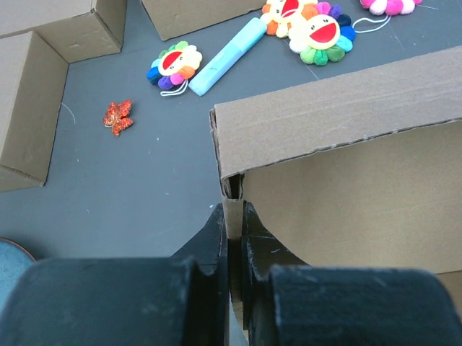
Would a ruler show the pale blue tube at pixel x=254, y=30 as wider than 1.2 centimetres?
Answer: yep
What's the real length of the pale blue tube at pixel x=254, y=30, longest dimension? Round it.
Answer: Around 12 centimetres, longest side.
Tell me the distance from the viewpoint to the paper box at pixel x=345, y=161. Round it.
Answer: Its depth is about 17 centimetres.
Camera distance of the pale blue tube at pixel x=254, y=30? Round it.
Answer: Approximately 33 centimetres.
